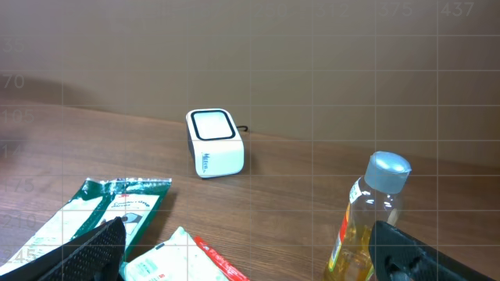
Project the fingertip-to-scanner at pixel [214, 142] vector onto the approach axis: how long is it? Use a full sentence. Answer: Ignoring sideways offset, the scanner at pixel [214, 142] is ahead of the fingertips along the tool axis by 326 mm.
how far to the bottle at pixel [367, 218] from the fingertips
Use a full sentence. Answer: The gap from the gripper tips to the bottle at pixel [367, 218] is around 168 mm.
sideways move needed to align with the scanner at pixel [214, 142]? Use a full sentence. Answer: The side-to-side move that centers the gripper on the scanner at pixel [214, 142] is 60 mm left.
